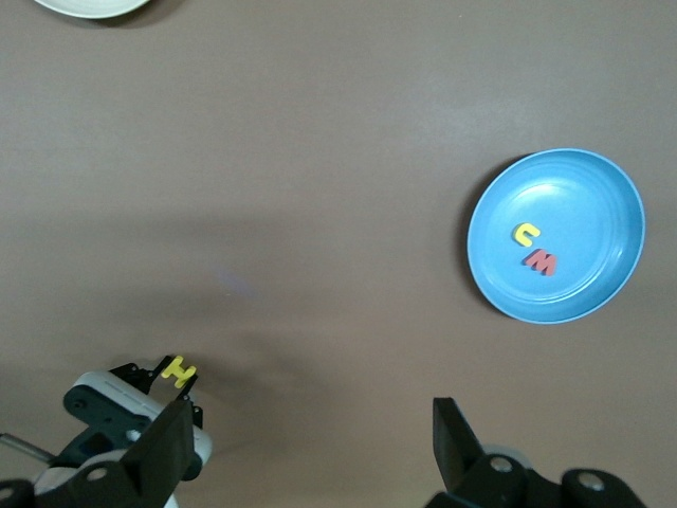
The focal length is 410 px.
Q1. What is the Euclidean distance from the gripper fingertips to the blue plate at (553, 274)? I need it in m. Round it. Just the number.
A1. 0.41

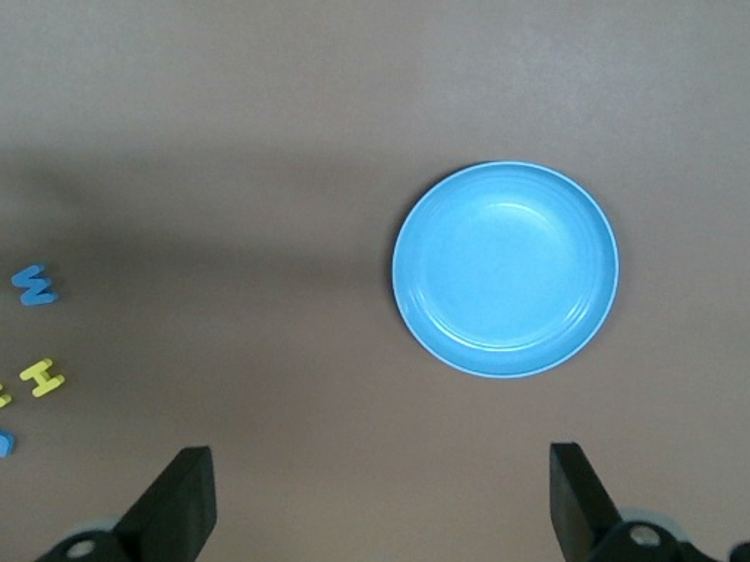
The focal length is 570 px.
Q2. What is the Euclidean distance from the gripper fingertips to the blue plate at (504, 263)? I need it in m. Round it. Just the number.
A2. 0.37

